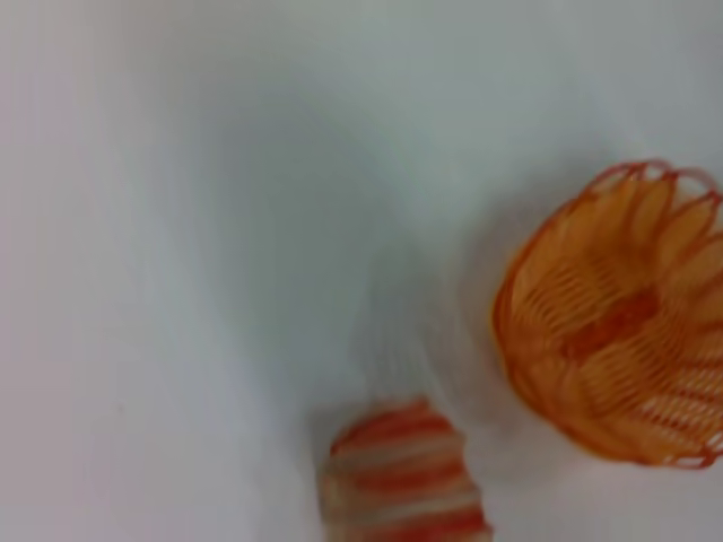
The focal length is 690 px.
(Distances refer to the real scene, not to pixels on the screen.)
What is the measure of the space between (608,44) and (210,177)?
27.7 centimetres

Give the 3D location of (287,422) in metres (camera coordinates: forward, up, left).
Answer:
(0.273, -0.059, 0.026)

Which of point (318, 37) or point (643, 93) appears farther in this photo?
point (643, 93)

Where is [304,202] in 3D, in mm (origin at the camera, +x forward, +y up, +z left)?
(307, 32, 22)

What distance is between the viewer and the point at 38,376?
0.800ft

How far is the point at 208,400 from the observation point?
26.4 cm

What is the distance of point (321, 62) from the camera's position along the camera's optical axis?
0.337 metres

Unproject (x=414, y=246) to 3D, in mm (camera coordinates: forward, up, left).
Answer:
(323, 13, -28)

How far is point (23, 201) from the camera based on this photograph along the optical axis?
0.260m

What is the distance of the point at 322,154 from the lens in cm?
32.0

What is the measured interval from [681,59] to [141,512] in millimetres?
424

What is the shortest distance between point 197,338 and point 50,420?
0.192ft

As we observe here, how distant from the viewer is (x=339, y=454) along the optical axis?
0.264 m

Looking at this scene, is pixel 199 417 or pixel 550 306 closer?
pixel 199 417

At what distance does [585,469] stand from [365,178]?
0.169 meters

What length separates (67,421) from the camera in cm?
24.3

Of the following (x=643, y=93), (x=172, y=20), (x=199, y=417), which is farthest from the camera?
(x=643, y=93)

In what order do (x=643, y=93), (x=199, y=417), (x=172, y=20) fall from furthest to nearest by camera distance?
(x=643, y=93)
(x=172, y=20)
(x=199, y=417)

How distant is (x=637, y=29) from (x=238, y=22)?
0.887 ft

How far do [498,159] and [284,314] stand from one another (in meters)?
0.150

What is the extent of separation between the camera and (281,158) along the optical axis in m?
0.310

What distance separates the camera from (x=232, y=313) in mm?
278
